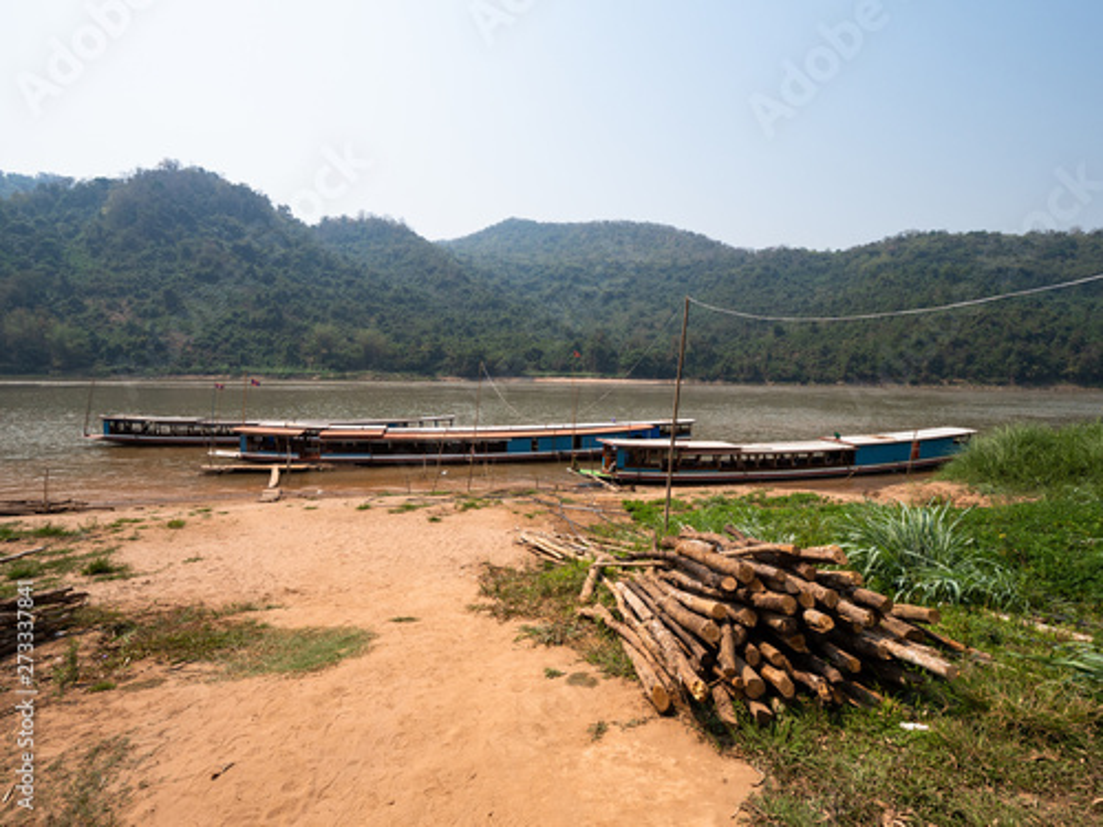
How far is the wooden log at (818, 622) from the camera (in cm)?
451.4
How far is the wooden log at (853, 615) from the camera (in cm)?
460.4
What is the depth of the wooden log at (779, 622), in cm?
463.3
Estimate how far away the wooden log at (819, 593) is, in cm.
460.2
